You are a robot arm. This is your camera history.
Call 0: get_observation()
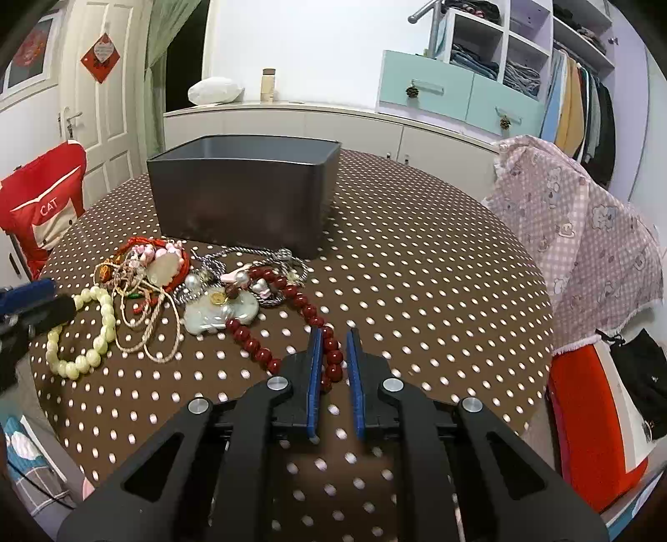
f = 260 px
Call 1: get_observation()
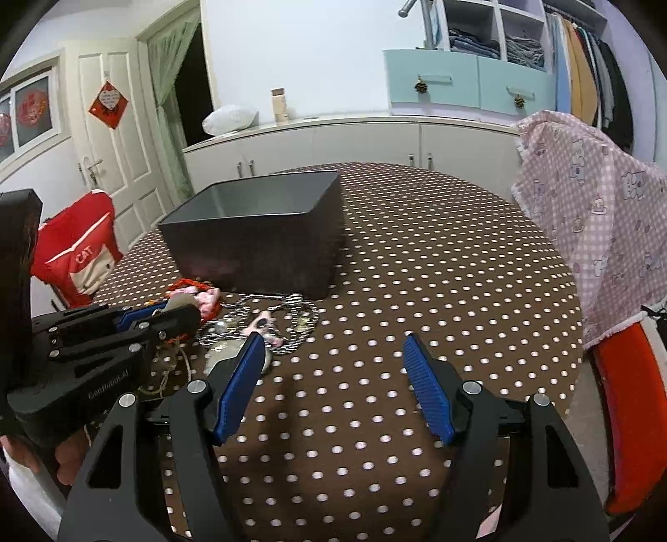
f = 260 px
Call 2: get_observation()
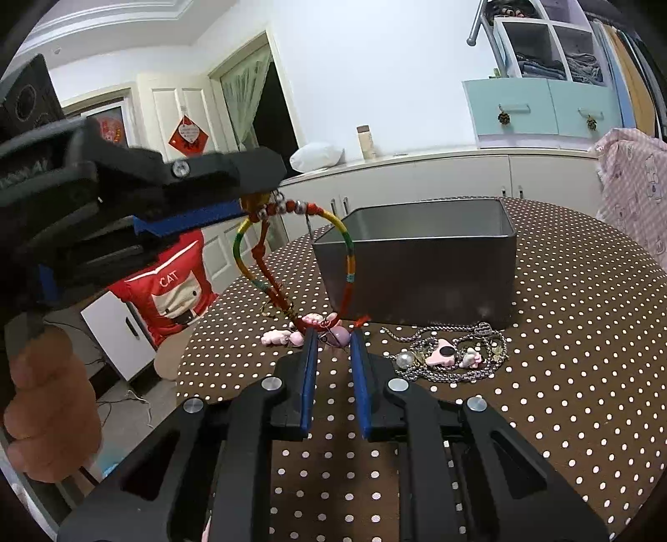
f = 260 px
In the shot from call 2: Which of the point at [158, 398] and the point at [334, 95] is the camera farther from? the point at [334, 95]
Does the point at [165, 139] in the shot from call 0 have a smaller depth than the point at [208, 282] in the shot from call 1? no
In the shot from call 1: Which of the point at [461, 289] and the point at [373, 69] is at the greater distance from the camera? the point at [373, 69]
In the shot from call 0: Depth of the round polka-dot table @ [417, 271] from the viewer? roughly 18.4 cm
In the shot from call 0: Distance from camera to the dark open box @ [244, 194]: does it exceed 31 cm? no
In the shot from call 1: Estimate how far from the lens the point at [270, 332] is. roughly 15.9 cm
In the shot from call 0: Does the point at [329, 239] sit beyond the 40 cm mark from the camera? no
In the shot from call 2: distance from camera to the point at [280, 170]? roughly 8.9 cm
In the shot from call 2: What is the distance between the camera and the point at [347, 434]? roughly 11.6 cm
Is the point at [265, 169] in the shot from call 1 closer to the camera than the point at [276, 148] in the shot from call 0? no
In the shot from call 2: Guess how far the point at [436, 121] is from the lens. roughly 113.2 cm
